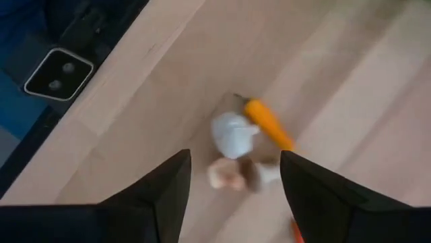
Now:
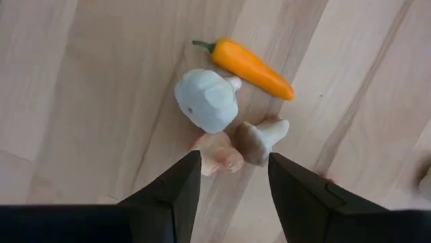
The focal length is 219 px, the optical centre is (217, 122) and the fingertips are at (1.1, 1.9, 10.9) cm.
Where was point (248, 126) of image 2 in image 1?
[253, 162]
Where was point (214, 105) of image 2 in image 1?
[236, 140]
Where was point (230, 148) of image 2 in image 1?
[238, 173]
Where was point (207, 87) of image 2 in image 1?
[234, 126]
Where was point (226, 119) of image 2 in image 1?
[241, 151]
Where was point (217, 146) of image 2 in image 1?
[229, 167]
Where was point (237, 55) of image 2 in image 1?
[261, 111]
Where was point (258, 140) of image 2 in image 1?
[258, 174]
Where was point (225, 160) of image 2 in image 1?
[232, 180]
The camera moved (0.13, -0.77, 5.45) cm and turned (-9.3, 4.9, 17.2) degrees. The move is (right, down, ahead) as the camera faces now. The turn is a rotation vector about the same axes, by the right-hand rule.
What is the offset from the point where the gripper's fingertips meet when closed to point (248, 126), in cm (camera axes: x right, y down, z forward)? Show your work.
Same point in image 1: (253, 162)
Lens distortion: small
With the camera's turn undone = (253, 162) rotated by (9.3, -4.9, -17.2) degrees = (239, 117)
Parallax in x = 239 - 248 = -9 px, too small to triangulate
Estimated depth ≈ 12.2 cm
Right of the camera = (x - centre x) × depth / focal length = (248 - 217) × 12.2 / 219 = 1.7 cm
Down from the camera = (y - centre y) × depth / focal length = (126 - 122) × 12.2 / 219 = 0.2 cm
From the fingertips = (right, down, depth) - fingertips = (1.7, 0.2, 12.2) - (1.1, 1.9, 10.9) = (0.6, -1.7, 1.3) cm
Would the fingertips close on that exact spot? no
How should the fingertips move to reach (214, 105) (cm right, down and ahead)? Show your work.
Same point in image 1: (236, 140)
Lens distortion: small
With the camera's turn undone = (236, 140) rotated by (9.3, -4.9, -17.2) degrees = (217, 101)
Parallax in y = 101 - 105 = -4 px, too small to triangulate
Estimated depth ≈ 11.0 cm
Right of the camera = (x - centre x) × depth / focal length = (214 - 217) × 11.0 / 219 = -0.2 cm
Down from the camera = (y - centre y) × depth / focal length = (105 - 122) × 11.0 / 219 = -0.9 cm
From the fingertips = (right, down, depth) - fingertips = (-0.2, -0.9, 11.0) - (1.1, 1.9, 10.9) = (-1.3, -2.8, 0.1) cm
Would the fingertips close on that exact spot? no
